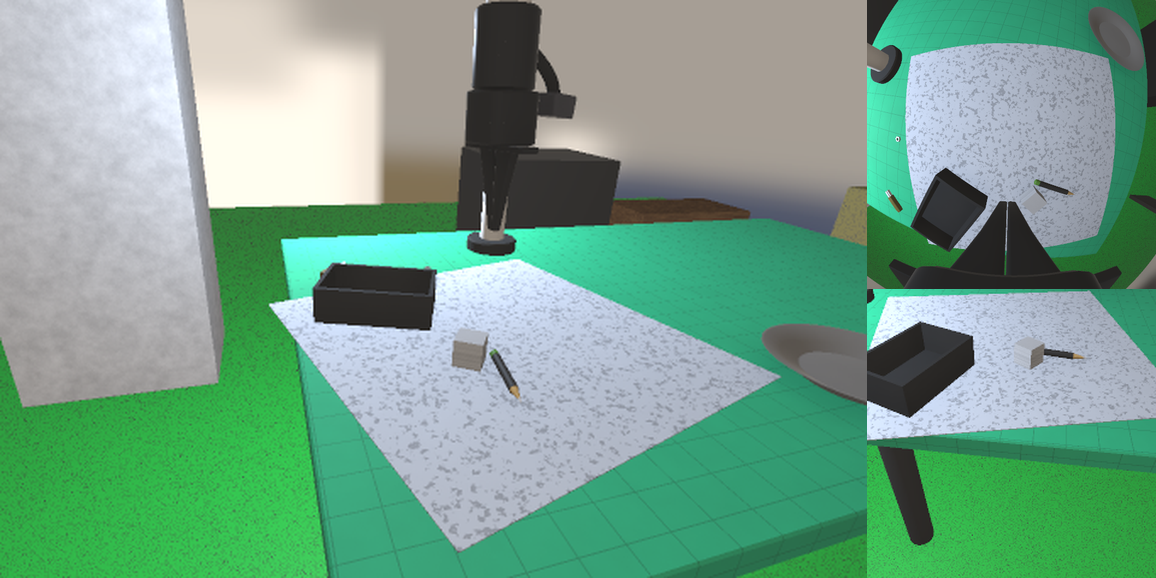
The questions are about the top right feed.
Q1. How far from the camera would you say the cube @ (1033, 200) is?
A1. Somewhere near 22.6 centimeters.

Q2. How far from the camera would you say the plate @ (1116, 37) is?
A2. Somewhere near 22.8 centimeters.

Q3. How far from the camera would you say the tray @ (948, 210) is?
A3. Somewhere near 24.9 centimeters.

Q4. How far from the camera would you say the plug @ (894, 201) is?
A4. Somewhere near 23.4 centimeters.

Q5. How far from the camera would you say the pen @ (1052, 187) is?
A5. Somewhere near 24.8 centimeters.

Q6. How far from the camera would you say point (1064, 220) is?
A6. Somewhere near 27.0 centimeters.

